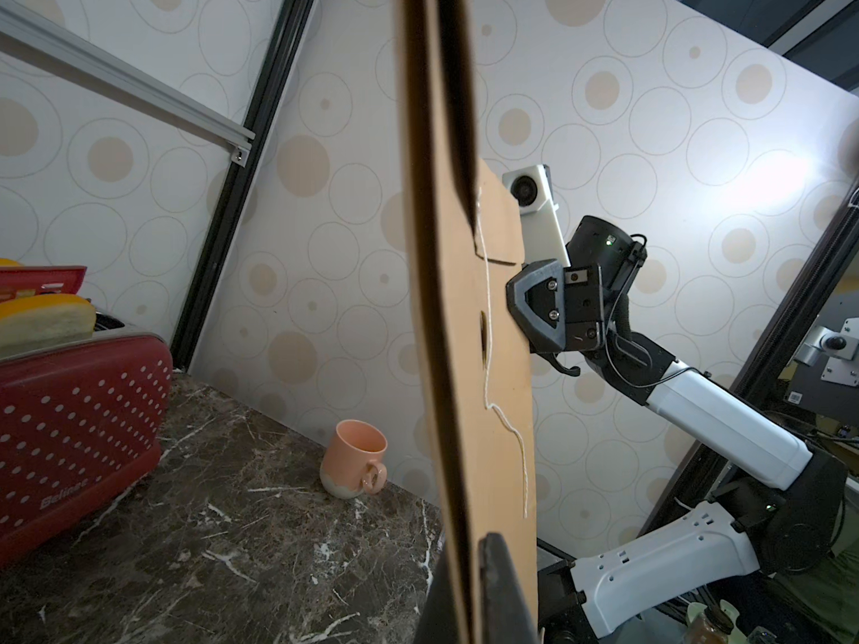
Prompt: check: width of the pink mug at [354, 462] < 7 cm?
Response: no

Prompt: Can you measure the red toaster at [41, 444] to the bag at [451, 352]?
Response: ~45.4 cm

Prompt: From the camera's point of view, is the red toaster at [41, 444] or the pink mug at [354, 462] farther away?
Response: the pink mug

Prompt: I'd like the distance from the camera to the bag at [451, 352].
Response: ~8.2 cm

